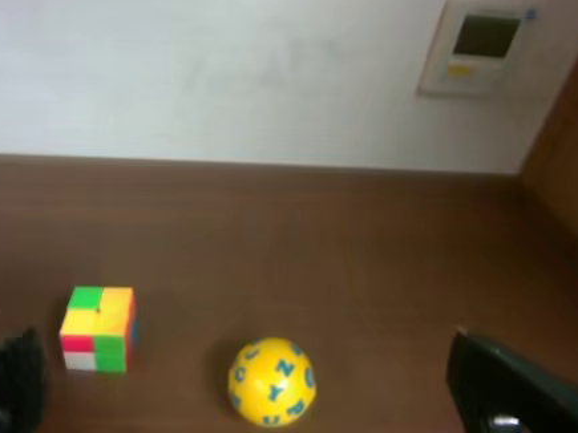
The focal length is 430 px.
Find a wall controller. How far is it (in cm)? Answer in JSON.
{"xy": [473, 52], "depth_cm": 58.7}
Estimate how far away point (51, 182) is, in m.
0.574
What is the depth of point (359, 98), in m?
0.623
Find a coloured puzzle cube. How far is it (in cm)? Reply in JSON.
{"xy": [98, 327], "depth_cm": 33.7}
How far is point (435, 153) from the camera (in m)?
0.689
